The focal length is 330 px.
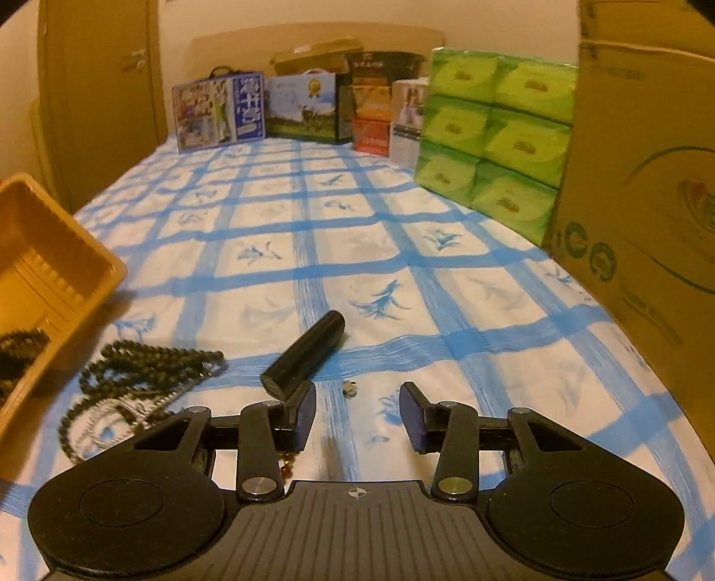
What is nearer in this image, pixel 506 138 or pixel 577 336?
pixel 577 336

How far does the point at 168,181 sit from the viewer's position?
608 mm

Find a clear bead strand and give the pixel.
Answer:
(134, 409)

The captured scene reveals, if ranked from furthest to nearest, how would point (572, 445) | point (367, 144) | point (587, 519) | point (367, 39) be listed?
point (367, 39) → point (367, 144) → point (572, 445) → point (587, 519)

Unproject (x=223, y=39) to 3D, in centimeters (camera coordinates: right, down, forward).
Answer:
(-68.1, -138.7, 119.1)

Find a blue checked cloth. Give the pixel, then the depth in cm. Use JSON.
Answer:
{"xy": [358, 215], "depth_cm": 43.1}

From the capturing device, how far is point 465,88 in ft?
1.287

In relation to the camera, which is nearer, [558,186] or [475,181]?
[558,186]

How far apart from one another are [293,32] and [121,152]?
120.5cm

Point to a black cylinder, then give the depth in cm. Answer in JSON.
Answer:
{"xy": [306, 355], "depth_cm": 22.1}

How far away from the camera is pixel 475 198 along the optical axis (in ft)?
1.468

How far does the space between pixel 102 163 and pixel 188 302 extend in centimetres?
204.4

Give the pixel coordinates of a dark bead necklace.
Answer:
[148, 362]

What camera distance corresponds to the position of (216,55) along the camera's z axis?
1239mm

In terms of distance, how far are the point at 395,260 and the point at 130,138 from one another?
1988mm

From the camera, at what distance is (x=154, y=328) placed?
10.05 inches

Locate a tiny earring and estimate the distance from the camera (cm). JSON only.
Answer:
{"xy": [349, 388], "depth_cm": 21.6}

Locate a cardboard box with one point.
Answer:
(644, 188)

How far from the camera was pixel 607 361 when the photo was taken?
219 millimetres

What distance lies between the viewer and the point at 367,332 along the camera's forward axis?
257 millimetres

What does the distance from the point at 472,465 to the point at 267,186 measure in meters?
0.564

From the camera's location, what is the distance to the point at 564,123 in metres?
0.288

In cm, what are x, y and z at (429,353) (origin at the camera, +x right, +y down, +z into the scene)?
(5.4, 3.2, 23.9)
